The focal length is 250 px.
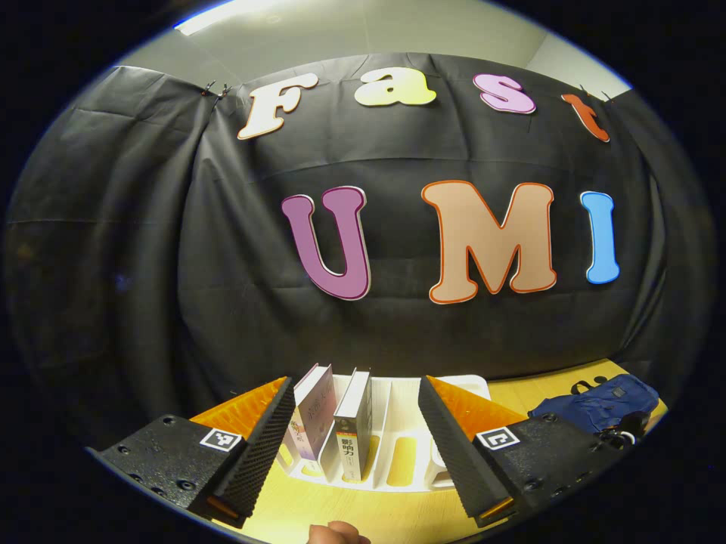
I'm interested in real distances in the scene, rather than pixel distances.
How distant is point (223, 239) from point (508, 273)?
2.577 ft

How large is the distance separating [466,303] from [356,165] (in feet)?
1.586

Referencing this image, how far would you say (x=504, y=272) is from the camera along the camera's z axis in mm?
502

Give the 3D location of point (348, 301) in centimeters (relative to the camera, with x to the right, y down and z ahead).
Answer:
(-3.9, 8.9, 64.4)

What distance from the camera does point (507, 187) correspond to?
1.562 feet

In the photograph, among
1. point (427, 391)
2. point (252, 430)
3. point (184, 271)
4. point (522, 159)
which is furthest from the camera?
point (184, 271)

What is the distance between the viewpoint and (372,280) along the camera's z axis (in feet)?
1.990

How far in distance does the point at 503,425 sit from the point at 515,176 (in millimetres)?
613

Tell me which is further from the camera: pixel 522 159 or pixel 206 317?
pixel 206 317

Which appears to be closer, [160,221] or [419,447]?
[419,447]

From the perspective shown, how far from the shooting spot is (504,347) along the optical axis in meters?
0.548

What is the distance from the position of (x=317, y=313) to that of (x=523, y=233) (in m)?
0.607

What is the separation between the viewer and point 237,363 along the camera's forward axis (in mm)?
655

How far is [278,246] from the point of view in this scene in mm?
663

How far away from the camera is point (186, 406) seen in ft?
1.624

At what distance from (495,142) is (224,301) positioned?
91.7cm

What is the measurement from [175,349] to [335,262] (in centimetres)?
56.8

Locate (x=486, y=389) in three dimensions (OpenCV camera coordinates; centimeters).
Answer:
(22.7, 24.1, 35.0)

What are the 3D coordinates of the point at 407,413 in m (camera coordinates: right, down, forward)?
(0.095, 0.334, 0.418)

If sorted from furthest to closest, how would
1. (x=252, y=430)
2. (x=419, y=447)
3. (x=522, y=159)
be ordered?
1. (x=522, y=159)
2. (x=419, y=447)
3. (x=252, y=430)

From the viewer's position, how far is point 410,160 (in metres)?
0.544

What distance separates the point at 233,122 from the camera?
25.94 inches

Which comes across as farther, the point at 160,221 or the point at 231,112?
the point at 231,112
